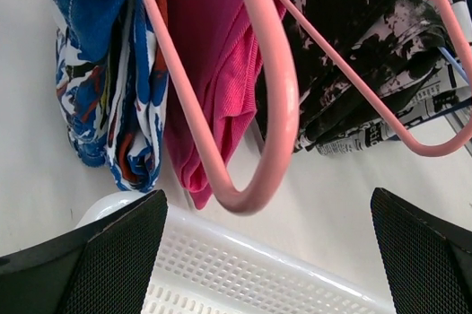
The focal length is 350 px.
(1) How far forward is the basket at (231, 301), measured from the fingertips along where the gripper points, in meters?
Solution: 0.040 m more.
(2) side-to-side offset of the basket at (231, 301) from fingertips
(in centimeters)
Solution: Close to 4.3 cm left.
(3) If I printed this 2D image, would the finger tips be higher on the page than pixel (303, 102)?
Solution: No.
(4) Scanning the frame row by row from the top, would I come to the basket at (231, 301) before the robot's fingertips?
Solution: No.
